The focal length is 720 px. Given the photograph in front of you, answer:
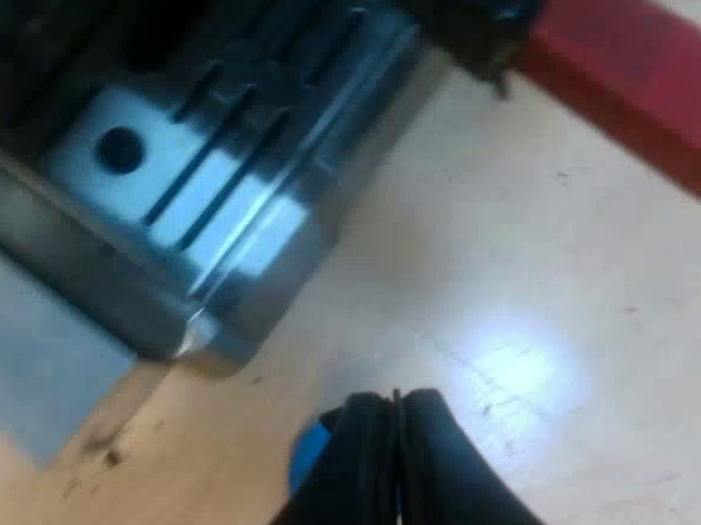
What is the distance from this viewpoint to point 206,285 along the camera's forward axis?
0.855 ft

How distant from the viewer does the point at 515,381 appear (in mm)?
304

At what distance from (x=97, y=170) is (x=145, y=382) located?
84 mm

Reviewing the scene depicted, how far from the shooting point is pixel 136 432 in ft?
0.995

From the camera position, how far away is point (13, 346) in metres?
0.263

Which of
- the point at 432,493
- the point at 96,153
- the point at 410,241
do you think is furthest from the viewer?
the point at 410,241

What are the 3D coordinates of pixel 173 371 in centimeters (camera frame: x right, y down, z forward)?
(-7.4, 4.6, 30.4)

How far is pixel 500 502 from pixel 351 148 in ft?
0.749

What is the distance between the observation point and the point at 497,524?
0.071 meters

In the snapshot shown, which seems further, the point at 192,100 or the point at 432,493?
the point at 192,100

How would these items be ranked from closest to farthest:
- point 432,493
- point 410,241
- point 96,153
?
point 432,493, point 96,153, point 410,241

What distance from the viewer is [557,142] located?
0.327 m

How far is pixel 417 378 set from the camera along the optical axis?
1.001 feet

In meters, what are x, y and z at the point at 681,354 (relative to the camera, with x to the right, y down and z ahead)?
(0.141, 0.039, 0.307)

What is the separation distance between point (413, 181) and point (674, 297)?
123mm

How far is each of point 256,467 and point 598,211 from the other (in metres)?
0.185

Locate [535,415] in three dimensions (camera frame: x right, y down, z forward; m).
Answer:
(0.078, 0.064, 0.301)

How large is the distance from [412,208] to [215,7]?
11.4 cm

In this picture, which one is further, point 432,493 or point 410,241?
point 410,241

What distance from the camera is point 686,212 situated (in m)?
0.321

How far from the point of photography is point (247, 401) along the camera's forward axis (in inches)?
11.98

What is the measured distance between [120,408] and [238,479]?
5.6 centimetres

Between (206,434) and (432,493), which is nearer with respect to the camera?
(432,493)
